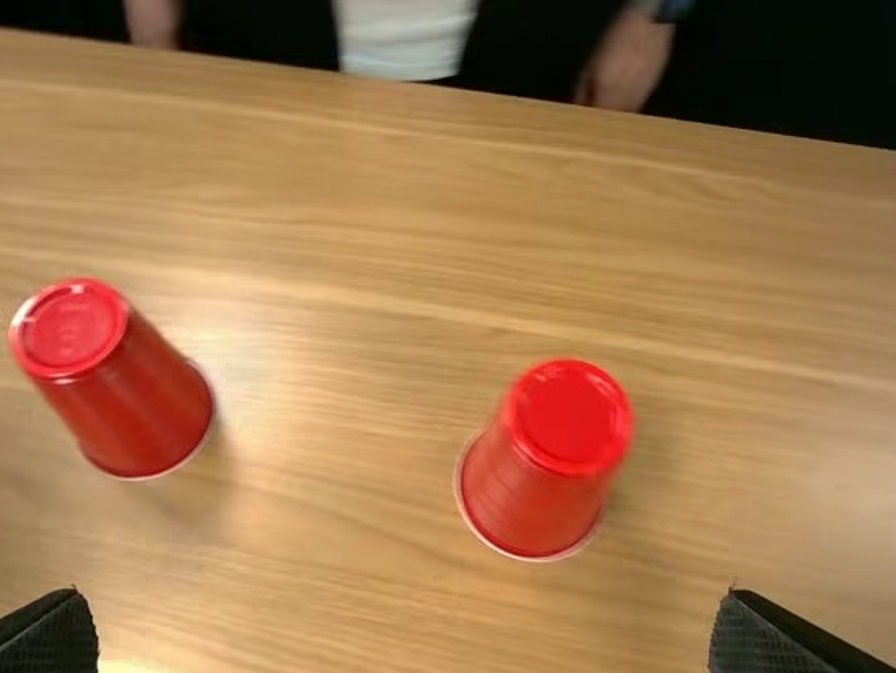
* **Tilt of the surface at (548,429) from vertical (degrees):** 89°
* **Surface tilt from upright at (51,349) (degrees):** 89°
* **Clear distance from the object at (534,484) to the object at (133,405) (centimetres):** 16.5 centimeters
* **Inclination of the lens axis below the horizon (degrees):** 60°
